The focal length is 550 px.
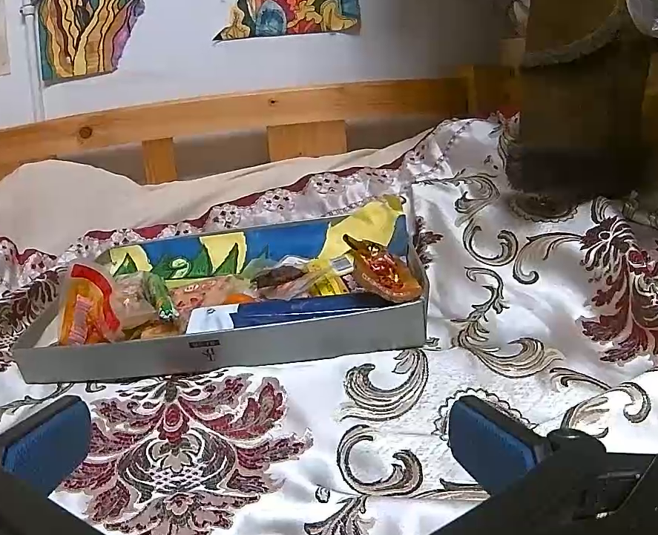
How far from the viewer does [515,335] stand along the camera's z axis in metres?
0.40

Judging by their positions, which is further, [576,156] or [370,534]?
[576,156]

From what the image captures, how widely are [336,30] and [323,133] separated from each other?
0.17 metres

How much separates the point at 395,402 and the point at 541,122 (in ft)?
0.91

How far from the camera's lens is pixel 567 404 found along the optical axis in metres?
0.32

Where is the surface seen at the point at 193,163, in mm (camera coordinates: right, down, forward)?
(-192, -149, 772)

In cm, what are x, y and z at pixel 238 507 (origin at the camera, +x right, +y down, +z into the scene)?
(-4.6, 12.9, 27.6)

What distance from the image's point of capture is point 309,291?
442mm

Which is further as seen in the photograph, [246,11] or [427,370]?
[246,11]

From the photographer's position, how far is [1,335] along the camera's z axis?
0.47 m

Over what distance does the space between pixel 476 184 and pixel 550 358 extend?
11.11 inches

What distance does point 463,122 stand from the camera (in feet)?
2.19

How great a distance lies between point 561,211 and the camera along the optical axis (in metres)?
0.49

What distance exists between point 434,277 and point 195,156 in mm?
426

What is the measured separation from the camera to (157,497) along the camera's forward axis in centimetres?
28.7

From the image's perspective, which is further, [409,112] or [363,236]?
[409,112]

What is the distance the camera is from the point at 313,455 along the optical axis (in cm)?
31.7

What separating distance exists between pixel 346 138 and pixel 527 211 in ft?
1.17

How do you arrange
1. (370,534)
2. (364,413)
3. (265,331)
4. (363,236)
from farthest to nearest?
(363,236)
(265,331)
(364,413)
(370,534)

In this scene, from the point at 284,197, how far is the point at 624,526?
643 mm

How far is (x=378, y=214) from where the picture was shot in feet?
1.94

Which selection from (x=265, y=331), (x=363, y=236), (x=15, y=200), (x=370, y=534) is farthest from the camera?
(x=15, y=200)

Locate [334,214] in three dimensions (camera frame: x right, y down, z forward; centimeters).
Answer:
(0.7, -6.2, 65.3)
